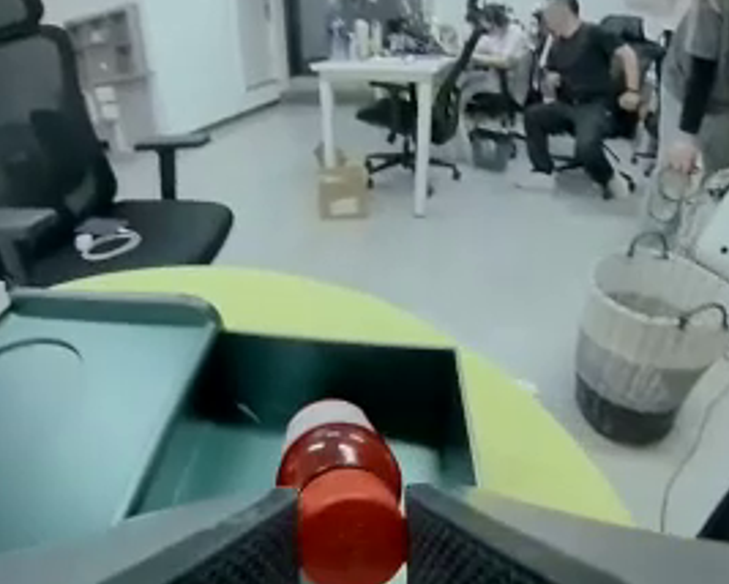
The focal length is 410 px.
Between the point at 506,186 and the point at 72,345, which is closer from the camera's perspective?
the point at 72,345

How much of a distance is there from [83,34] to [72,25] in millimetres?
152

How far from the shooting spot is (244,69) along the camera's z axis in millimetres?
4275

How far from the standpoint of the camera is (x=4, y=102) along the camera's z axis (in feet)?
2.463

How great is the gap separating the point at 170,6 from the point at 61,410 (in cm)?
409.3

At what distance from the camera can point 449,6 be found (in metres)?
4.149

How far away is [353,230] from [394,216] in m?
0.255

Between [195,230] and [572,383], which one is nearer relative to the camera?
[195,230]

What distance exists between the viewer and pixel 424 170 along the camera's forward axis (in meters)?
2.004

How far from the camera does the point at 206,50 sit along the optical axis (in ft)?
11.734

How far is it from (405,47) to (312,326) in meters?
2.892

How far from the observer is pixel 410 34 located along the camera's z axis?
2723 millimetres

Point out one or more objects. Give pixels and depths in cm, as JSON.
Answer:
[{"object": "red-capped bottle", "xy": [350, 511], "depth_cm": 9.3}, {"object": "box", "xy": [17, 440], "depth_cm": 13.7}]

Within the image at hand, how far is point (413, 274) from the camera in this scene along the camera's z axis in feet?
5.612

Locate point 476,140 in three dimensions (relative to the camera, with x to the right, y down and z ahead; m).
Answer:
(0.773, -1.041, 2.709)

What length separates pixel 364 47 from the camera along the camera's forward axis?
7.055 ft

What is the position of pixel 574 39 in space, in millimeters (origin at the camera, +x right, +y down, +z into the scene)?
(1312, -1561, 2189)
